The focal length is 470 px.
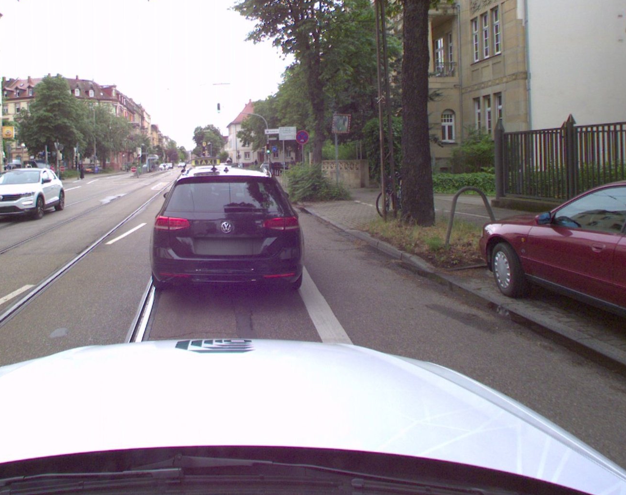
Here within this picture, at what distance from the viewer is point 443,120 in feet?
102

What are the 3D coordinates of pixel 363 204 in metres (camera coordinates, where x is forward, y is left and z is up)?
(16.19, -1.52, 1.45)

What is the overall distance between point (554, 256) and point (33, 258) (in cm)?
703

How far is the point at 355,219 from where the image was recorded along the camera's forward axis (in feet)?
41.8

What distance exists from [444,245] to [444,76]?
2049 centimetres

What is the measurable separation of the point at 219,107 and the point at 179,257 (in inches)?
1370

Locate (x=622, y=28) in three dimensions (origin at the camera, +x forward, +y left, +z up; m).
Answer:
(22.83, -13.34, 9.72)

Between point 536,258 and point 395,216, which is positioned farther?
point 395,216

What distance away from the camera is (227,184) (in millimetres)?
4783

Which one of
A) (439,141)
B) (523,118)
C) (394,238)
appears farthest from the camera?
(439,141)

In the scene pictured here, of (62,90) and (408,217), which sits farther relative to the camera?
(62,90)

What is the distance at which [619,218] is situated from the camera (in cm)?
478

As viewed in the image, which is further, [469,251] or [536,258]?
[469,251]

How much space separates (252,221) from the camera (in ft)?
15.8

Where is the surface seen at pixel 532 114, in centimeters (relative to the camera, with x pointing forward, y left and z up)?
(2236, -927, 591)

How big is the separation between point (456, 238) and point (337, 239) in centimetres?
219

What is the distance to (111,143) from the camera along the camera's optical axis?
232 ft

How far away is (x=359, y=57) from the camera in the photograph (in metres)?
18.4

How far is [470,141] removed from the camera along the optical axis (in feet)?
79.8

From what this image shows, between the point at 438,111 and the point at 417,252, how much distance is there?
20.0 meters

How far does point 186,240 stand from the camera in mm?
4728

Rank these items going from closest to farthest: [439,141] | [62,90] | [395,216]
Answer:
[395,216]
[439,141]
[62,90]

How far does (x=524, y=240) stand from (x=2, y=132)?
43.4 metres
